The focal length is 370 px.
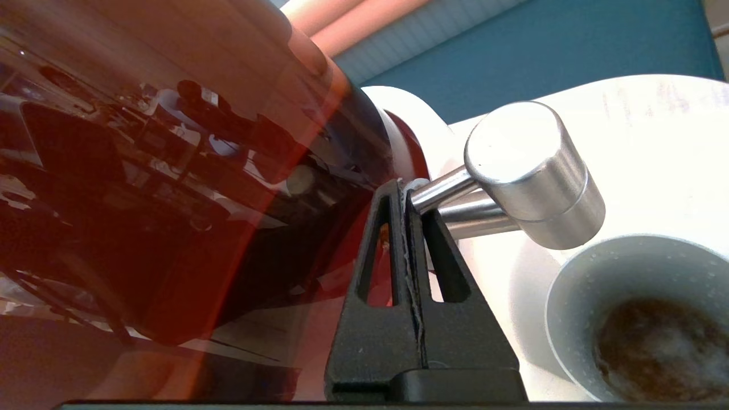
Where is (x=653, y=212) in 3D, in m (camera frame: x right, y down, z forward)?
(0.237, 0.002, 0.301)

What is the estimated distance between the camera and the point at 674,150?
1.016 ft

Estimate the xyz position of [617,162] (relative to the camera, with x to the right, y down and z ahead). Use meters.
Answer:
(0.232, -0.044, 0.337)

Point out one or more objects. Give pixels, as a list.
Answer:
- cup (575, 296)
- tap (535, 171)

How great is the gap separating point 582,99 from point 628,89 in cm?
4.0

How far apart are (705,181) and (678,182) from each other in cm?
1.6

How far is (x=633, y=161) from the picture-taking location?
328 mm

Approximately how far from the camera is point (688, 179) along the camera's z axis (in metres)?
0.294

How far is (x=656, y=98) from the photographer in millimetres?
334

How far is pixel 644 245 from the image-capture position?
16.9 cm

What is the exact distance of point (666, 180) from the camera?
0.996 feet

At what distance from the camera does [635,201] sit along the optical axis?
0.313 metres

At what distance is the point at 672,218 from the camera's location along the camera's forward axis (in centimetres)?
29.1
